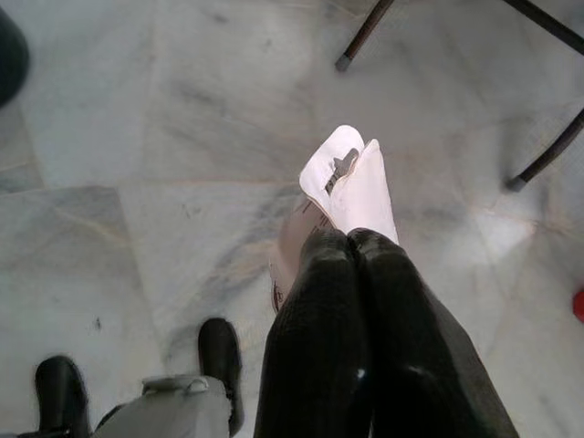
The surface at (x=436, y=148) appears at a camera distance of 75.4 cm.
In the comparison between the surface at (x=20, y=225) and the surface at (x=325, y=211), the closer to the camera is the surface at (x=325, y=211).
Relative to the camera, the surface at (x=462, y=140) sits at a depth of 76.8 cm.
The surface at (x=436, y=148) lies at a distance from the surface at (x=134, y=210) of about 60.4 cm.
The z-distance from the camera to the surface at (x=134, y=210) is 66.9 cm.
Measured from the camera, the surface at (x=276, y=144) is 70.3 cm away.
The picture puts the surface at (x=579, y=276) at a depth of 72.3 cm.
